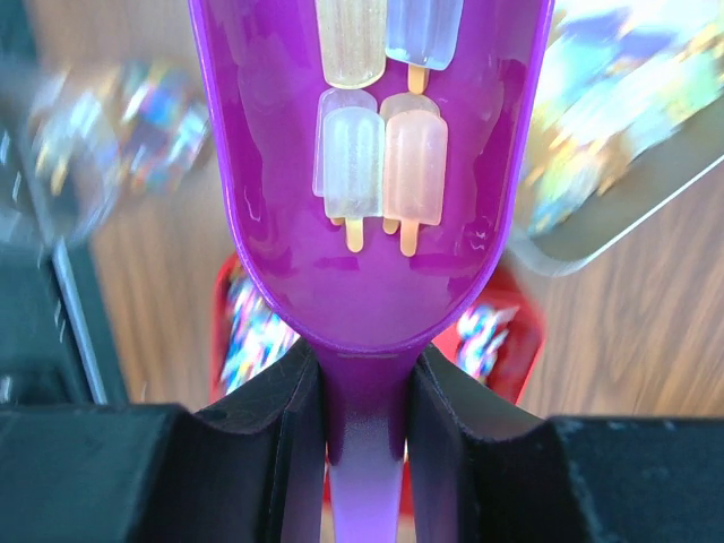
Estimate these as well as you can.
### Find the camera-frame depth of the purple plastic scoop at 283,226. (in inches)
3.8 inches from the camera.

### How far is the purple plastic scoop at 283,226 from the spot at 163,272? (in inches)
Roughly 9.3 inches in a straight line.

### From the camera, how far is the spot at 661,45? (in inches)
About 8.8 inches.

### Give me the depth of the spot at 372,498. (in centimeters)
That's 12.1 centimeters.

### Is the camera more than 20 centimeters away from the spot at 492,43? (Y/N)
N.

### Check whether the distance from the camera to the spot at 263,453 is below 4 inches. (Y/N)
Y.

